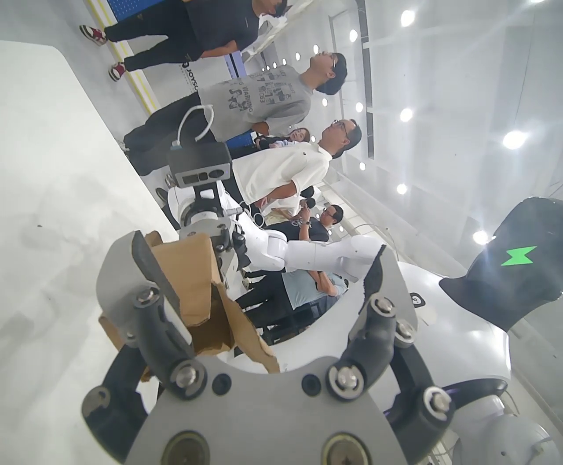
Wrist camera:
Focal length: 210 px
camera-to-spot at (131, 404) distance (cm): 7
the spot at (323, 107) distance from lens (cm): 496
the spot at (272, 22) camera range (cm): 393
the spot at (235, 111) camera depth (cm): 129
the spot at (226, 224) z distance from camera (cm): 28
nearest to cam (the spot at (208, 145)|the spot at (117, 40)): spot at (208, 145)
